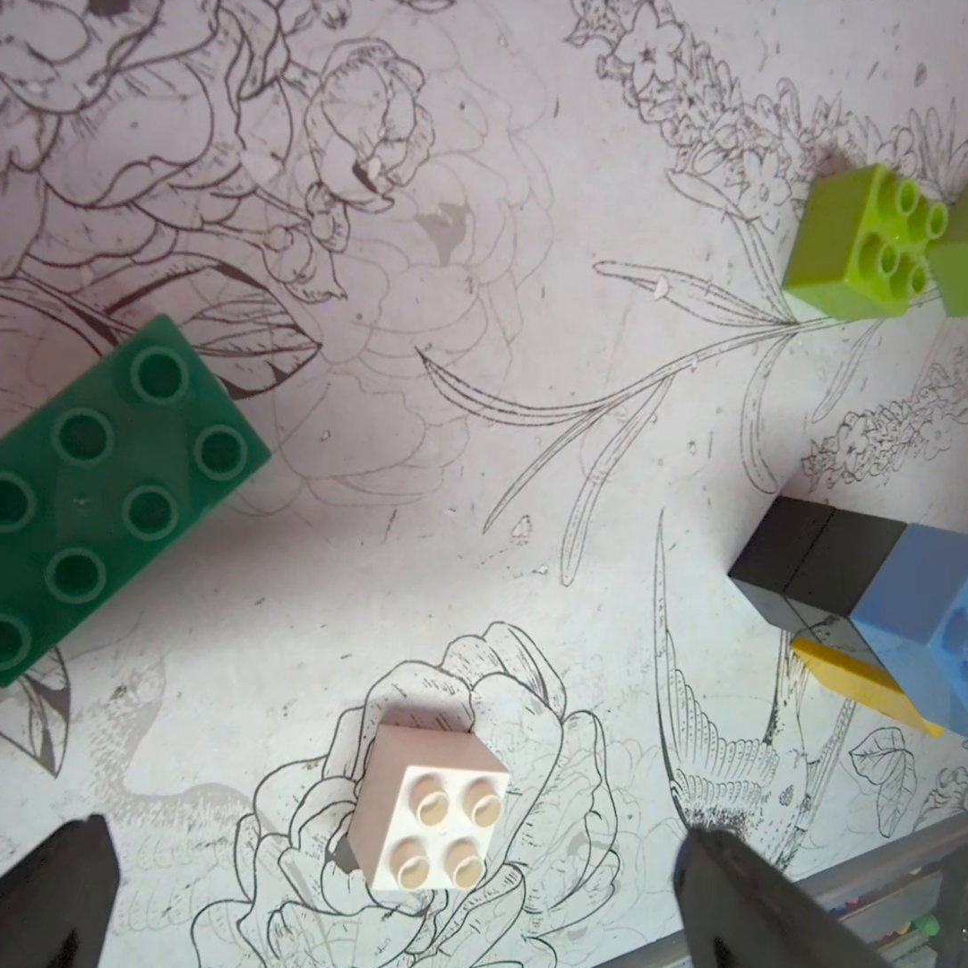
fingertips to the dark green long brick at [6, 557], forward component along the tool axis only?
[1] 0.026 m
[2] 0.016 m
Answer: [1]
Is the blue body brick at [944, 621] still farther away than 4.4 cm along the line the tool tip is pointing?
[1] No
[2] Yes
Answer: [2]
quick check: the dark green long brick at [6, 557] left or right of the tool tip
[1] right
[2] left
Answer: [2]
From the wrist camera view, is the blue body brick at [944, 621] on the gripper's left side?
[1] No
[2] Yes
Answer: [1]
